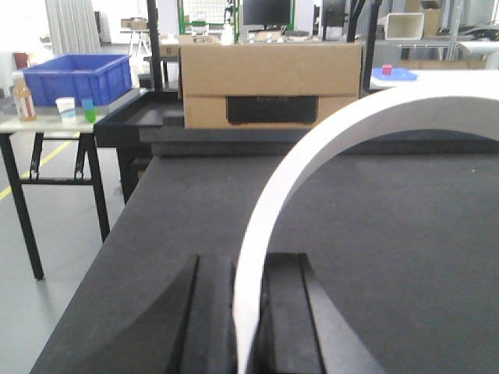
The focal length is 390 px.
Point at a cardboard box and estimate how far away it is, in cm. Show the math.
Position in the image: (269, 82)
Edges: (183, 86), (360, 85)
Size in pixels = sqrt((360 - 183)^2 + (86 - 85)^2) = 177 px
Real size ≈ 45.5 cm
Depth = focal length * real size / size in pixels = 390 * 45.5 / 177 = 100.3 cm
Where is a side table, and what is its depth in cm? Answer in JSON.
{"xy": [39, 120], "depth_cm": 153.2}
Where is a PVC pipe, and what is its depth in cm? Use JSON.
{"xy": [312, 152], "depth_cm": 11.3}
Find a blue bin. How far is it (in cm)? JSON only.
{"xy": [76, 78], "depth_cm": 154.8}
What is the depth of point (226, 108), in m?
1.019
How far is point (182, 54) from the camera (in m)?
0.978
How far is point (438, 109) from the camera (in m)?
0.128
